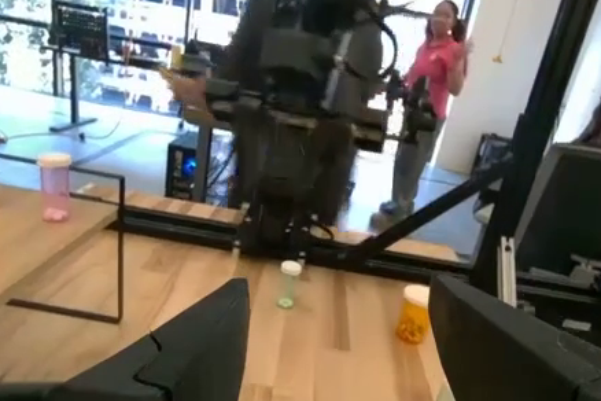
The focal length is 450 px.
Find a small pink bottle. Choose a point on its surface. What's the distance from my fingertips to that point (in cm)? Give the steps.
Where the fingertips would meet: at (338, 297), depth ~ 11.0 cm
Small pink bottle: at (54, 162), depth ~ 41.7 cm
Ahead = object depth - fingertip depth = 41.7 - 11.0 = 30.7 cm
Right of the fingertips ~ -24.0 cm
Down from the fingertips ~ -7.3 cm
Distance = sqrt(ahead**2 + right**2 + down**2) = sqrt(30.7**2 + (-24.0)**2 + (-7.3)**2) = 39.6 cm
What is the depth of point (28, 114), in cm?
418.7
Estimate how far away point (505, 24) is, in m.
4.626
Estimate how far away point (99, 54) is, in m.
4.016
